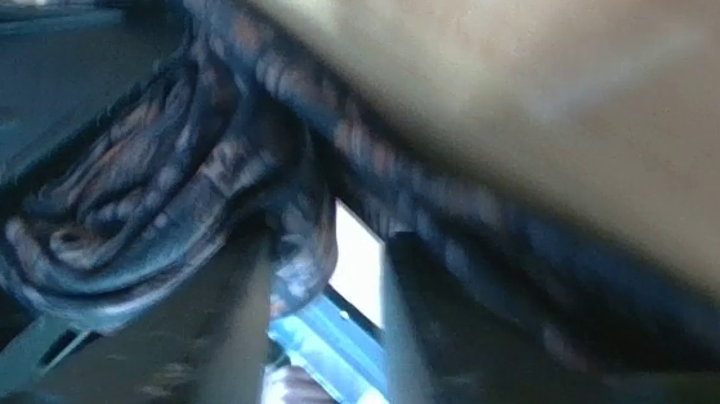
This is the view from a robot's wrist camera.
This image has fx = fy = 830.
Is the point at 80,225 more remote from the camera than the point at 598,207? yes
Could you estimate how far the point at 593,164 is from the camera? Use millimetres. 93 mm
i need the depth for the point at 119,76
Use millimetres. 142 mm
How far is the point at 170,188 from where the picture was taken? Use millimetres. 135 mm
